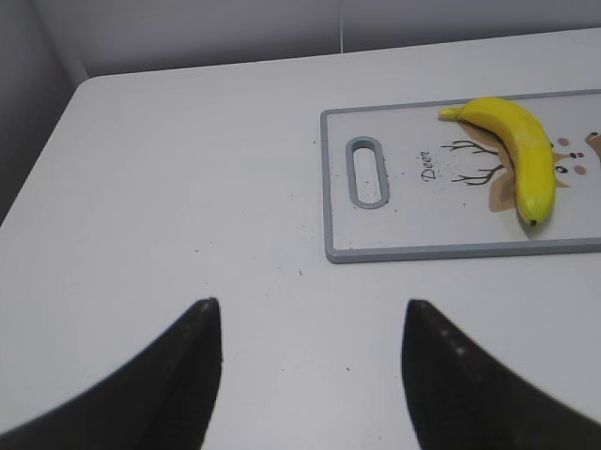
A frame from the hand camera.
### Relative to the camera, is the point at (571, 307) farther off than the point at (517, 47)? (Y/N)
N

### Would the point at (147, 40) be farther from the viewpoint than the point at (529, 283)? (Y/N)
Y

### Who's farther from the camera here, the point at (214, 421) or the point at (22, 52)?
point at (22, 52)

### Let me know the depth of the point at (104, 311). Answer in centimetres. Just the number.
41.4

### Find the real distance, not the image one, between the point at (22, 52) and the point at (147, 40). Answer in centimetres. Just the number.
16.7

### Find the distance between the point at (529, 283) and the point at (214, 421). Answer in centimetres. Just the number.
27.7

